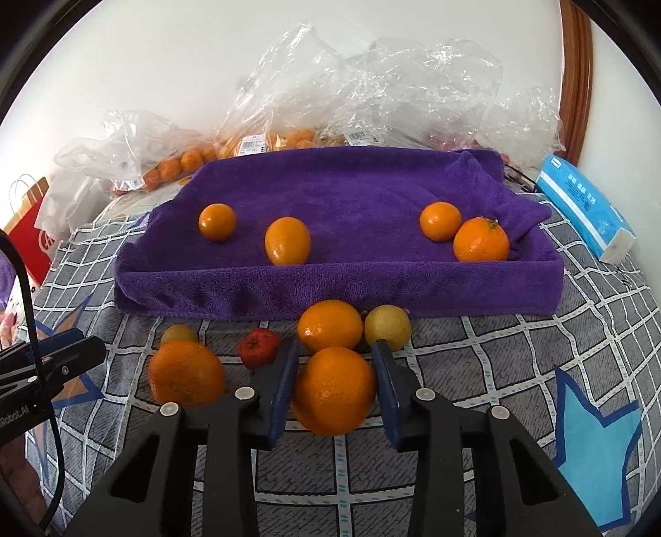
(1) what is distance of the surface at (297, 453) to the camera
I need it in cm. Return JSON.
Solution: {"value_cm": 9.8}
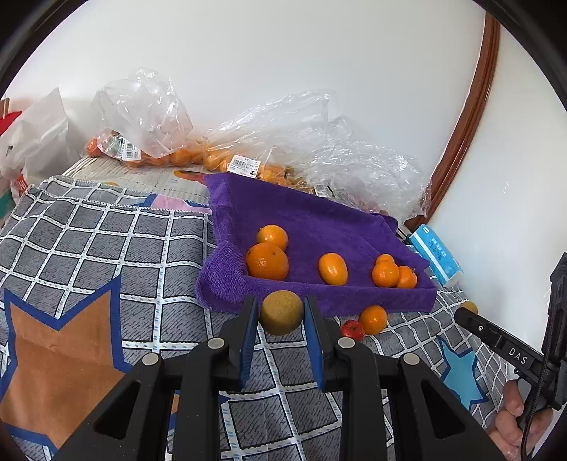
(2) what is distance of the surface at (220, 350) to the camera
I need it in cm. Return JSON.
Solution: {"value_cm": 7.2}
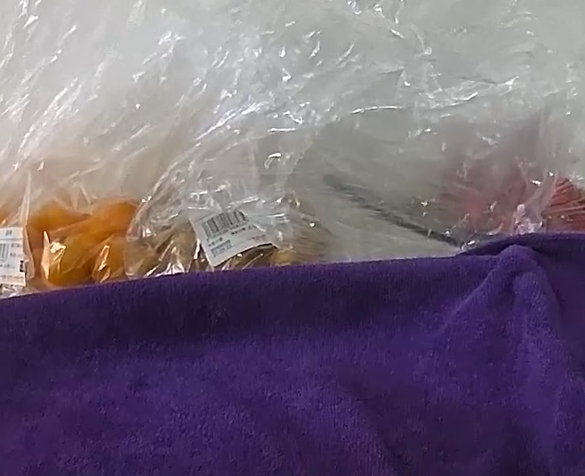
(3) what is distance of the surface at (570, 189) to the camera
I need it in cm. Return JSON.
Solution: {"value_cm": 29.2}
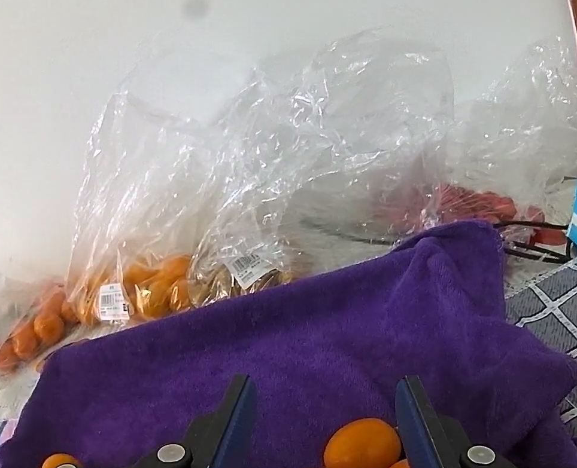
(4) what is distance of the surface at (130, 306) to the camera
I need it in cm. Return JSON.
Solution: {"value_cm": 32.5}
